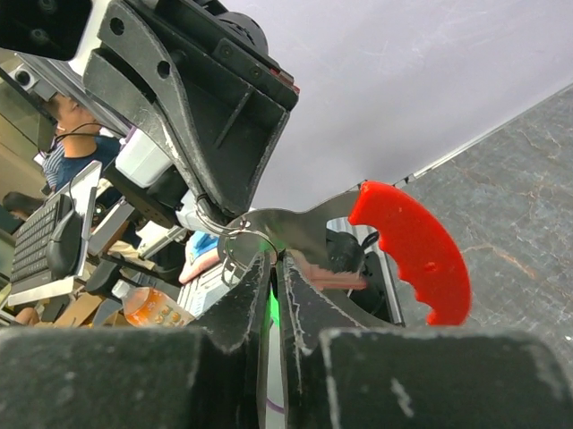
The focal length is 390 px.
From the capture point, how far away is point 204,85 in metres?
0.197

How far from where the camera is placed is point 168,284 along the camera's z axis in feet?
6.304

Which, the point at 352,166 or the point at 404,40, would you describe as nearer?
the point at 404,40

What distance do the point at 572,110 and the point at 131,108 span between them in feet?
2.079

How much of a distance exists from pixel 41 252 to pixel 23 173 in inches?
184.11

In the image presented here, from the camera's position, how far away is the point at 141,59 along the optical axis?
0.594ft

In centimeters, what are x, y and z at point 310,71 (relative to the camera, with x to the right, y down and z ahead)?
(4.2, -25.1, 68.1)

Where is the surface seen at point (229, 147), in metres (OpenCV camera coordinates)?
(-0.026, -0.030, 0.177)

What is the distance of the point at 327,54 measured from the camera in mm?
664

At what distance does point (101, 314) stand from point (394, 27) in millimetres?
3259

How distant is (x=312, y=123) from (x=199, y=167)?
1.996 ft

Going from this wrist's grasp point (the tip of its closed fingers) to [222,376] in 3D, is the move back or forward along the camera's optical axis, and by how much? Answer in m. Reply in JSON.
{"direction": "back", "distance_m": 0.108}

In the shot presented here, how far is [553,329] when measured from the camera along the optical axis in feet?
1.315

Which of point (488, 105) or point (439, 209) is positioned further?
point (488, 105)

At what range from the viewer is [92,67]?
193 millimetres

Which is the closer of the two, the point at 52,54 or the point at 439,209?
the point at 52,54

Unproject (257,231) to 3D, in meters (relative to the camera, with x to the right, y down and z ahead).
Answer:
(-0.011, 0.007, 0.150)

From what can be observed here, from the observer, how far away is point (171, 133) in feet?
0.576

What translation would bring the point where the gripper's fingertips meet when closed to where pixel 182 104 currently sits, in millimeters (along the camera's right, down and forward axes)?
(-41, -66, 21)

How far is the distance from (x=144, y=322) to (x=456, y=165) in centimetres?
64.8

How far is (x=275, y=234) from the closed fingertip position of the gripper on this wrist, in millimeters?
10

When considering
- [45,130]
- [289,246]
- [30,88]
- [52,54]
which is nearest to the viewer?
[289,246]

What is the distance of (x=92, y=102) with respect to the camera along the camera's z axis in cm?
70.8

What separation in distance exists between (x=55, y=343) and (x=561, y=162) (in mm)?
636

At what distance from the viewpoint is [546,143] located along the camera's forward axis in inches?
22.20

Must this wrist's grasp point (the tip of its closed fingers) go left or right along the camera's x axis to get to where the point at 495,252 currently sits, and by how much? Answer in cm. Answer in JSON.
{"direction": "right", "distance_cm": 27.5}

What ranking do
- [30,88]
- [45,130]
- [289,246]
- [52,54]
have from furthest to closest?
1. [30,88]
2. [45,130]
3. [52,54]
4. [289,246]
